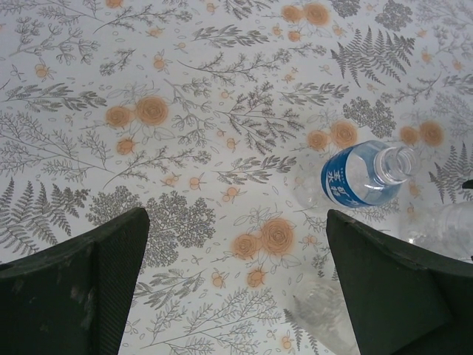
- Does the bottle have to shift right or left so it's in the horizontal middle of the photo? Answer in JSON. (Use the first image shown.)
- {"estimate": "left"}
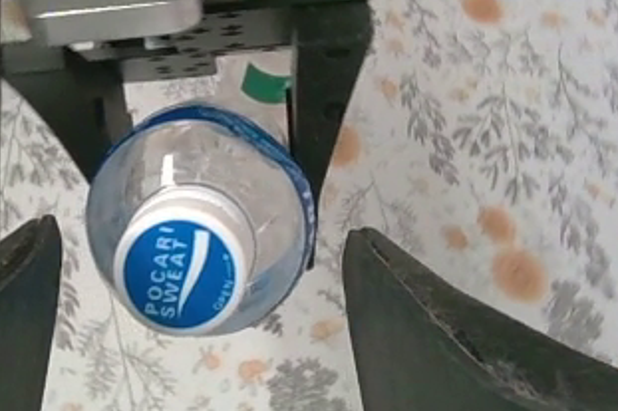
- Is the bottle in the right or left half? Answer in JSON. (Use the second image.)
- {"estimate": "left"}
